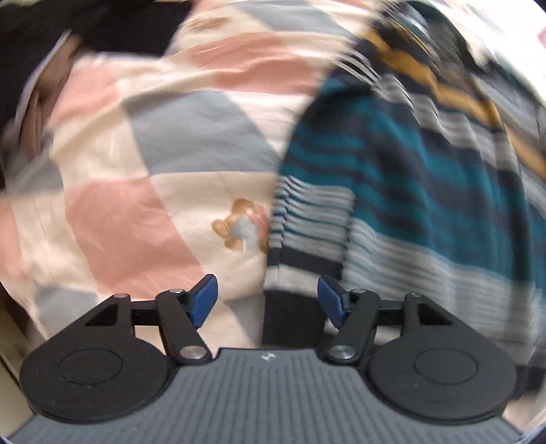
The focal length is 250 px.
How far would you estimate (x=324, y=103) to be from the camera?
0.742 feet

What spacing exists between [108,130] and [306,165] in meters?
0.212

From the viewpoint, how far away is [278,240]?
0.197 m

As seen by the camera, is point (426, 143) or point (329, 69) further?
point (329, 69)

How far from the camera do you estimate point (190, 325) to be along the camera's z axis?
2.91 inches

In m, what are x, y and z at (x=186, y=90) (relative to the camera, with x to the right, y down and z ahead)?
(-0.092, -0.140, 0.244)

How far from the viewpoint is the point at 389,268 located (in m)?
0.185

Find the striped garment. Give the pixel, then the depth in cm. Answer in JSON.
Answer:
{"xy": [392, 178], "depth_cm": 19.7}

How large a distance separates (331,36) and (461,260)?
12.56 inches

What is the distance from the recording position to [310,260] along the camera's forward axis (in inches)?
7.56

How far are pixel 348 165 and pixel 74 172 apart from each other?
0.279 m

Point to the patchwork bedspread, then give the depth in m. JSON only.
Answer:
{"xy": [136, 219], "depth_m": 0.204}

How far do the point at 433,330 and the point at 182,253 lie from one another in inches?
7.29

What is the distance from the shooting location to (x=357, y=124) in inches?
8.49

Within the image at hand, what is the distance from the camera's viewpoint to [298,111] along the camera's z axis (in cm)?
23.9

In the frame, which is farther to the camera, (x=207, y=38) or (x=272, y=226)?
(x=207, y=38)

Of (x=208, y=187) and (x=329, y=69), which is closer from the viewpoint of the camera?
(x=208, y=187)

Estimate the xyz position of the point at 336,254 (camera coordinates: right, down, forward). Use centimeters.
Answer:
(5.2, 2.8, 19.2)

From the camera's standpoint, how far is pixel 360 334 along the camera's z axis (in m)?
0.068
